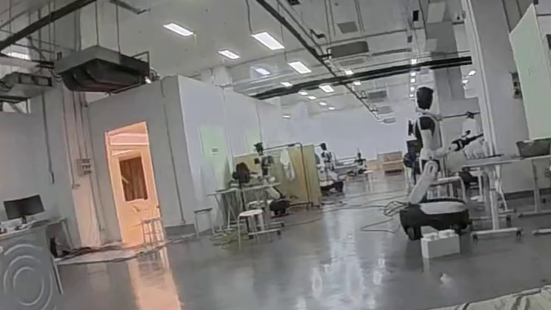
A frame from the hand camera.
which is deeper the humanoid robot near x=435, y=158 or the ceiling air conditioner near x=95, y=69 The ceiling air conditioner
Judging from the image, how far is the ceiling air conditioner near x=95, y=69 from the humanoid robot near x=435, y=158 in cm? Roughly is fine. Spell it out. Five hundred eighty-nine centimetres
